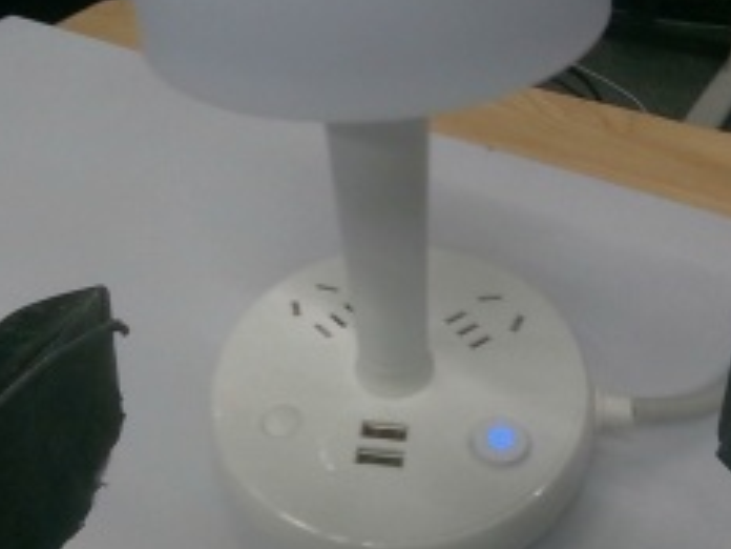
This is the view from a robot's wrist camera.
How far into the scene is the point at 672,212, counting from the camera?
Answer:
Around 29.9 centimeters
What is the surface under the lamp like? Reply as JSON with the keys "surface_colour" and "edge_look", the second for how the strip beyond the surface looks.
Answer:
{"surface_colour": "white", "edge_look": "light brown wood"}
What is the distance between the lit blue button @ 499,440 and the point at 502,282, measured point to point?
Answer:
Around 6.5 centimeters
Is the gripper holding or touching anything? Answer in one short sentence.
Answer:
No, the gripper doesn't appear to be holding or touching anything.
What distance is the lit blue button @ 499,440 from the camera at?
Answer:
Around 18.8 centimeters
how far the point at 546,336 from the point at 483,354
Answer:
Around 2.2 centimeters
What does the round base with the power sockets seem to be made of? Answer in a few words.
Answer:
Glossy white plastic
